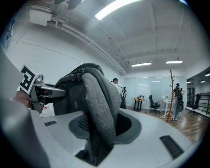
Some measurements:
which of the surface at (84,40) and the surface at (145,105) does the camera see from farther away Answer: the surface at (145,105)
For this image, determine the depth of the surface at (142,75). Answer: around 3.16m
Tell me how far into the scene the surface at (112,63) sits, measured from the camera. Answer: around 2.58m
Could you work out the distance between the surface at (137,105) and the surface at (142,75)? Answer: around 2.19m
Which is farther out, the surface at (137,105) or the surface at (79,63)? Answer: the surface at (137,105)
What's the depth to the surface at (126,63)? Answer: around 3.56m
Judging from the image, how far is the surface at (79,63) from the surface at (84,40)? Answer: around 0.83m
